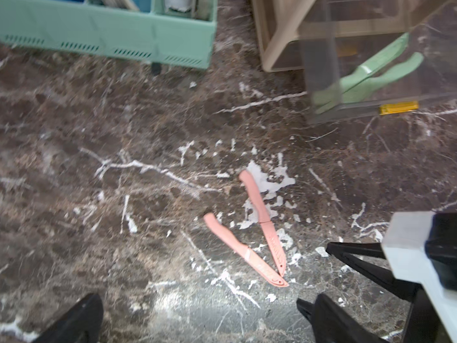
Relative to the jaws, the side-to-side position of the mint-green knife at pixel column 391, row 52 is 263 millimeters to the right.
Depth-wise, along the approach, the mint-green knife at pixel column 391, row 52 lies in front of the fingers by 286 millimeters.
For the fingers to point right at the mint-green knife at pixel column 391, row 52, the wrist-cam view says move up.
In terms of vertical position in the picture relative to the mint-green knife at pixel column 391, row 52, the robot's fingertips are further down.
